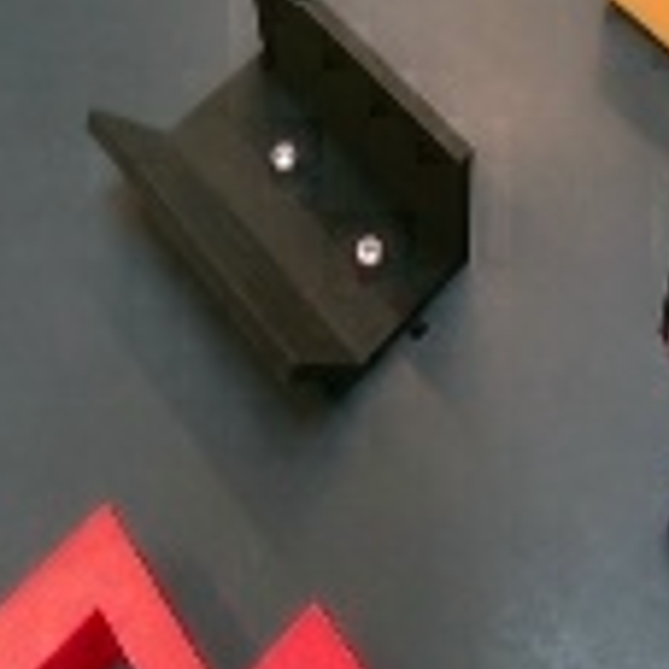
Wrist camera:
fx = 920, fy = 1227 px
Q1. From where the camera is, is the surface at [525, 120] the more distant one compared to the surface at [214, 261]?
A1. Yes.

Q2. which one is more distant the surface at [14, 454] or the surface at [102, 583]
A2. surface at [14, 454]

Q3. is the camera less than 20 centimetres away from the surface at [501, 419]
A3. No.

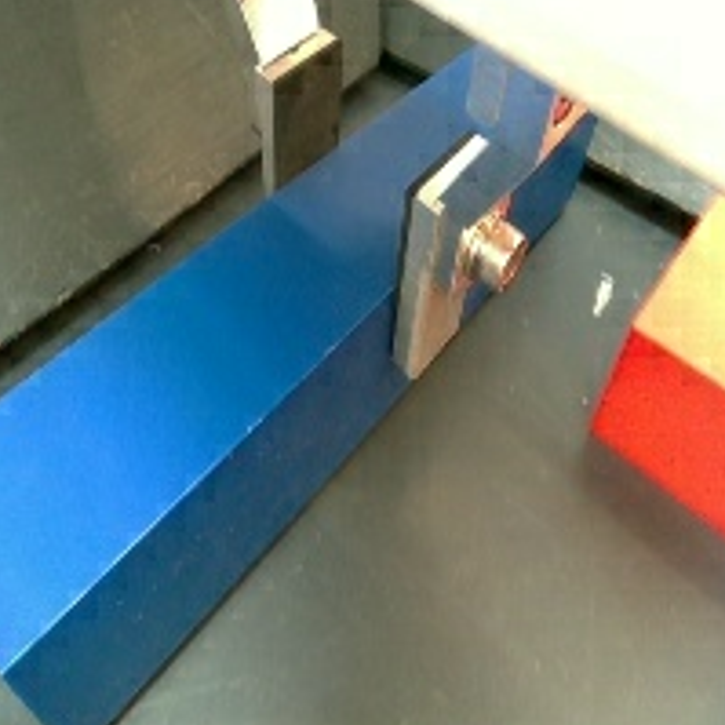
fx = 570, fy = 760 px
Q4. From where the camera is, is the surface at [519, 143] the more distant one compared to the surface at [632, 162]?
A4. No.

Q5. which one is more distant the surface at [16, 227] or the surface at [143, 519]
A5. surface at [16, 227]

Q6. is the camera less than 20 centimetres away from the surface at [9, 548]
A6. Yes.

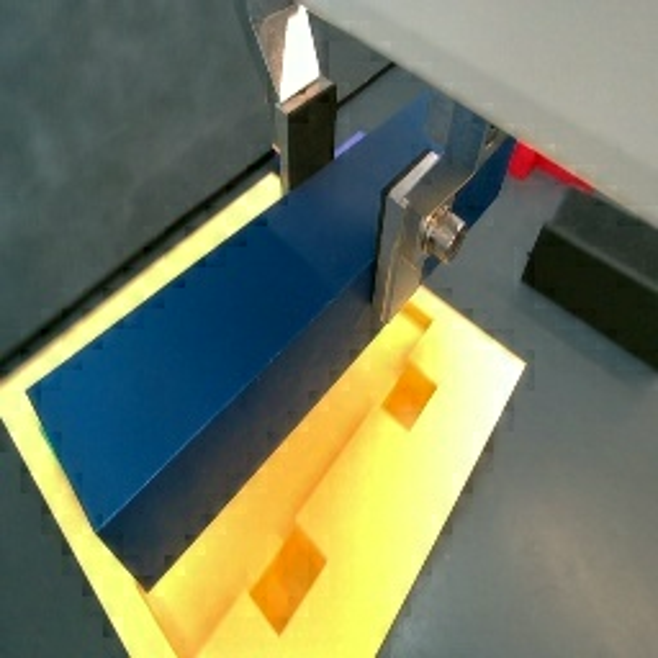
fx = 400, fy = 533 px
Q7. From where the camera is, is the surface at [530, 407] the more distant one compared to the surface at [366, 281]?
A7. Yes.

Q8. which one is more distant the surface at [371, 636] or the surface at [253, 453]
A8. surface at [371, 636]

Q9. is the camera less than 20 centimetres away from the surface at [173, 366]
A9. Yes.

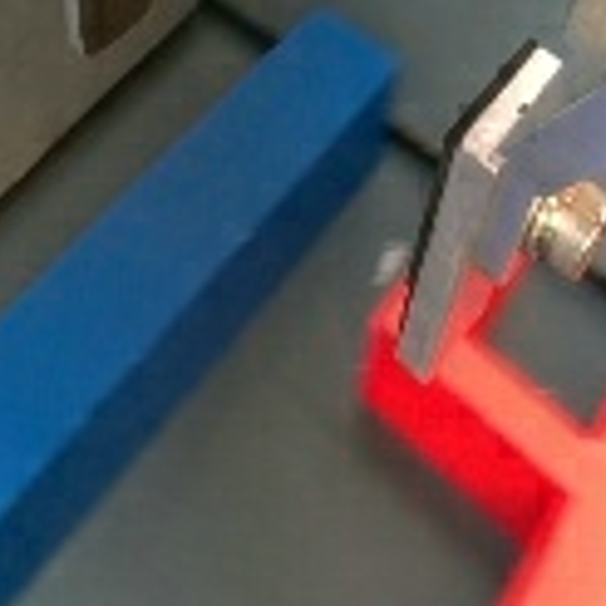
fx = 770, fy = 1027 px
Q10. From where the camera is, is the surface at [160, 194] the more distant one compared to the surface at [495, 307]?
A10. No.

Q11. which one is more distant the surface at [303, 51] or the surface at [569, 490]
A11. surface at [303, 51]

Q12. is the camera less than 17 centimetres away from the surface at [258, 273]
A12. No.

